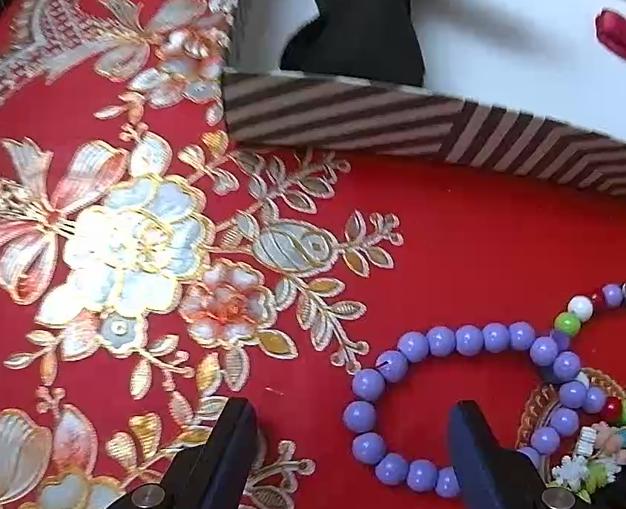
Figure out whether pixel (x=18, y=262) or pixel (x=207, y=92) is nearer the camera.
Pixel (x=18, y=262).

